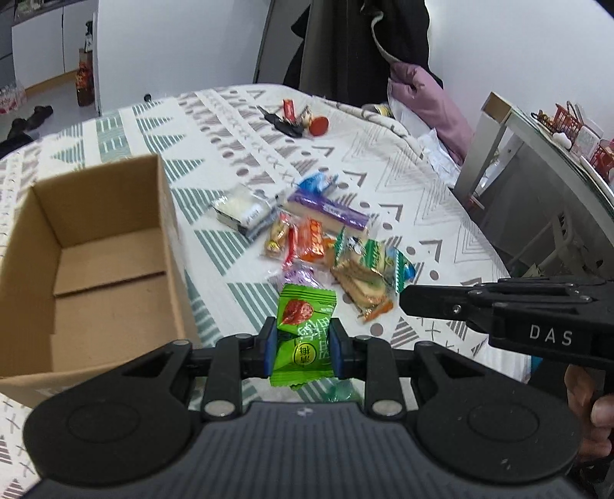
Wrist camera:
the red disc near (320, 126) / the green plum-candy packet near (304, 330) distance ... 465 millimetres
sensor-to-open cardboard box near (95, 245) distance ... 264 millimetres
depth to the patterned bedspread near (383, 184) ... 461 millimetres
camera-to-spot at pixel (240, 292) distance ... 281 millimetres
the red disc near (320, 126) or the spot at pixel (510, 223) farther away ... the spot at pixel (510, 223)
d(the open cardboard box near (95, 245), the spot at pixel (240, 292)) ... 182 millimetres
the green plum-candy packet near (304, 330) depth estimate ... 144 millimetres
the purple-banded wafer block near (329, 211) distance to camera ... 351 millimetres
